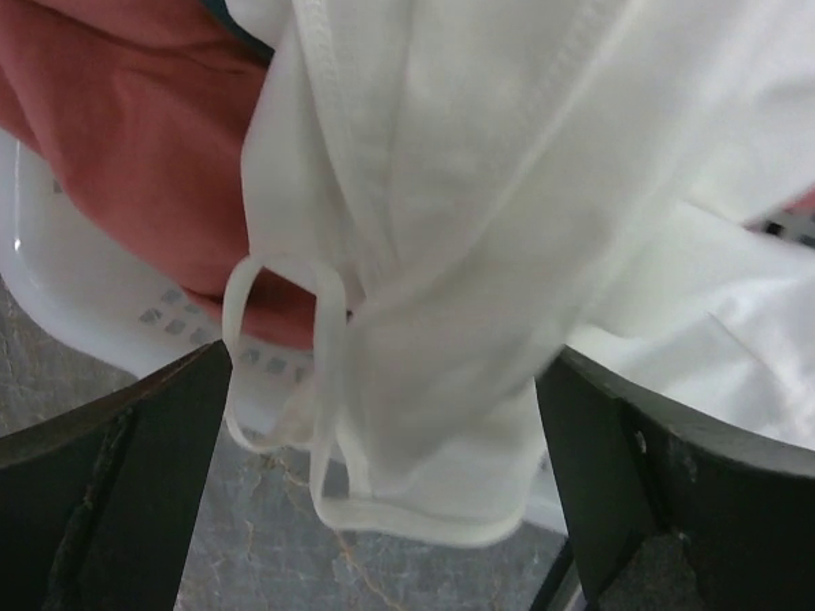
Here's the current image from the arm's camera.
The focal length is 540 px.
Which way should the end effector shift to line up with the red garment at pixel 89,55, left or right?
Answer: Left.
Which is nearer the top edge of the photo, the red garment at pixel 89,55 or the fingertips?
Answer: The red garment at pixel 89,55.
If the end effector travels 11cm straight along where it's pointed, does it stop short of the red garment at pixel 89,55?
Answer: No.
